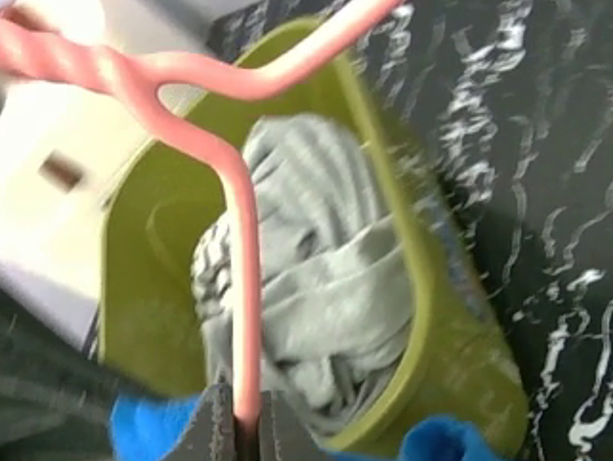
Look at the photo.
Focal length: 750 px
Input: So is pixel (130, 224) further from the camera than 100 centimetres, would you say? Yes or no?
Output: no
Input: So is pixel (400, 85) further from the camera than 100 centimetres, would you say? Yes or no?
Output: no
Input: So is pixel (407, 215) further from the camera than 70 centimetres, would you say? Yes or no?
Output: no
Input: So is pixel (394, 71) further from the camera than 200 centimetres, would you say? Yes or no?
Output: no
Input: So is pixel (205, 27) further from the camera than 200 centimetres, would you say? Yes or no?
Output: no
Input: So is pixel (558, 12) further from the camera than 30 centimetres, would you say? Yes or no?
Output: yes
